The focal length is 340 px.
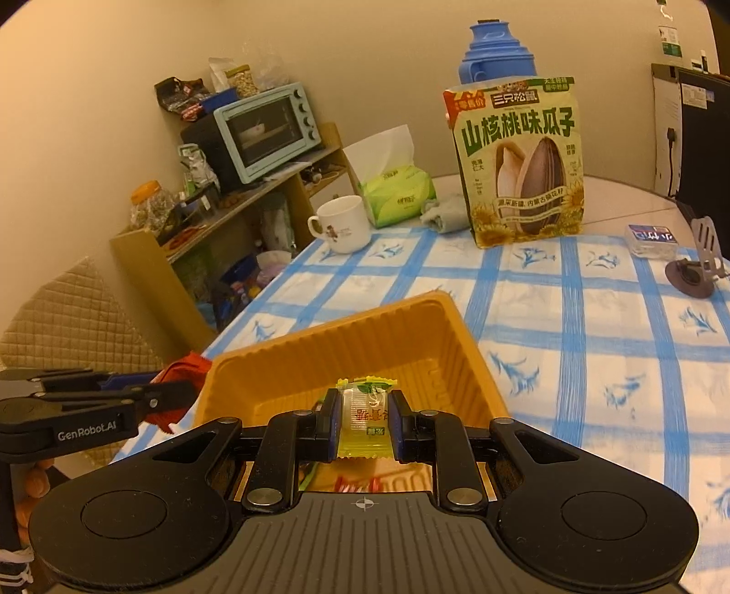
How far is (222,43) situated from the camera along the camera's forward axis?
1056 millimetres

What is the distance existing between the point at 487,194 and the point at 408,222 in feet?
0.715

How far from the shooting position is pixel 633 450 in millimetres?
207

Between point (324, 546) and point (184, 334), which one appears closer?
point (324, 546)

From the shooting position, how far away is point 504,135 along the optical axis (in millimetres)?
380

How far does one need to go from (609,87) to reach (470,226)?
819 millimetres

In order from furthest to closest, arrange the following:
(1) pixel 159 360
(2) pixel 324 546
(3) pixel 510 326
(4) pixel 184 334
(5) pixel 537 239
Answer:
(4) pixel 184 334 > (1) pixel 159 360 > (5) pixel 537 239 > (3) pixel 510 326 > (2) pixel 324 546

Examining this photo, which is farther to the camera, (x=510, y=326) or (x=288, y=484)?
(x=510, y=326)

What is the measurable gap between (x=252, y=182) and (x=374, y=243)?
2.369ft

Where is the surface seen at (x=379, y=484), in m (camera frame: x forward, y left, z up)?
(0.266, -0.013, -0.143)

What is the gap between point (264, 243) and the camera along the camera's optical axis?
1.351 metres

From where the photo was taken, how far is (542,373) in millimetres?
302

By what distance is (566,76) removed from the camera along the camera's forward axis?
12.00 inches

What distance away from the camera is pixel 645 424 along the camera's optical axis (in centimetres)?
21.8

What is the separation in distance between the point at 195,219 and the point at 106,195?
37.6 centimetres

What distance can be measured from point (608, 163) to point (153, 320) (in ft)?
5.484

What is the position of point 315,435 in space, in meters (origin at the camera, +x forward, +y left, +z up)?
(0.090, 0.013, -0.033)

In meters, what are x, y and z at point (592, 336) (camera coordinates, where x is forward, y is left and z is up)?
(0.312, -0.249, -0.022)

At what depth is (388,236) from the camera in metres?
0.611

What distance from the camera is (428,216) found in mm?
572

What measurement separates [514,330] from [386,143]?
0.425 meters

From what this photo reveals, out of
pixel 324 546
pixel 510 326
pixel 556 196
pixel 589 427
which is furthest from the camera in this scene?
pixel 556 196

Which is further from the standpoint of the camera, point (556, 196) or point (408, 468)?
point (556, 196)
